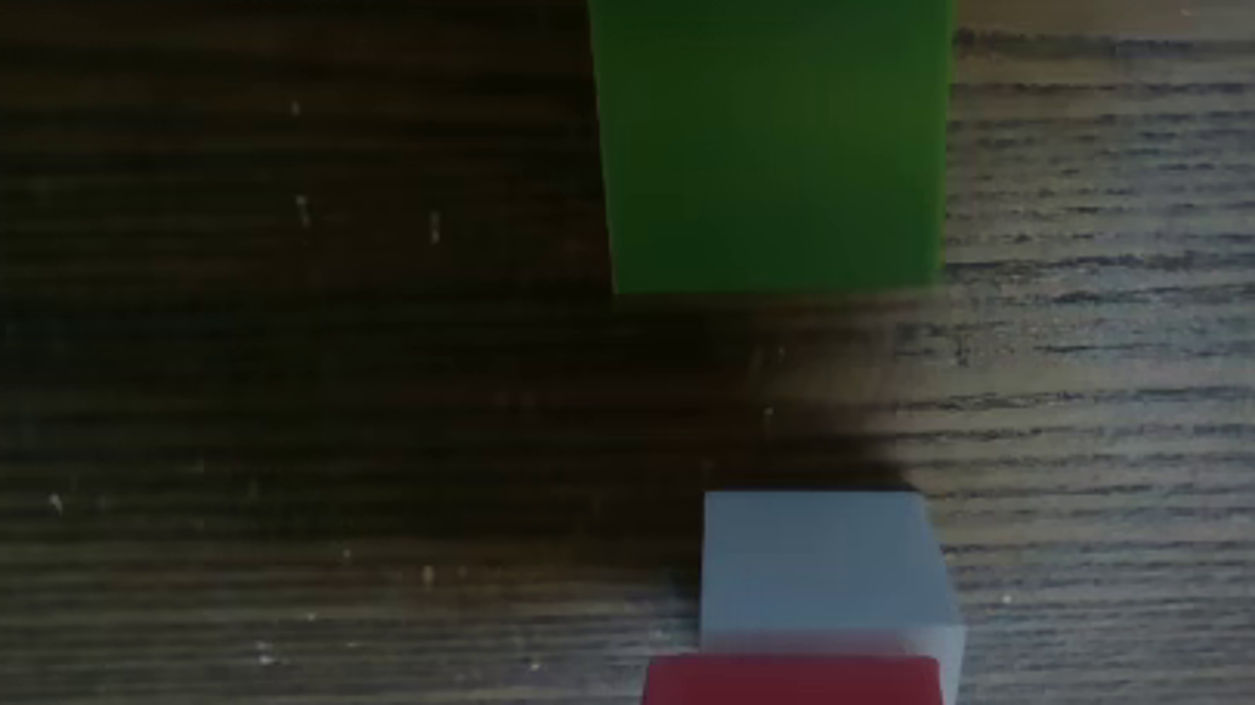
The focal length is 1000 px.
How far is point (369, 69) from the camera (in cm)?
9.6
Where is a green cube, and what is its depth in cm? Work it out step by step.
Position in the image: (768, 38)
Endpoints: (600, 117), (943, 110)
Size in the image = √((943 − 600)² + (117 − 110)²) = 343 px
Actual size ≈ 2.5 cm
Distance = focal length × actual size / size in the image = 1000 × 2.5 / 343 = 7.3 cm
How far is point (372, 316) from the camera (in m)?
0.107
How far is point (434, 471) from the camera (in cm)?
11.6
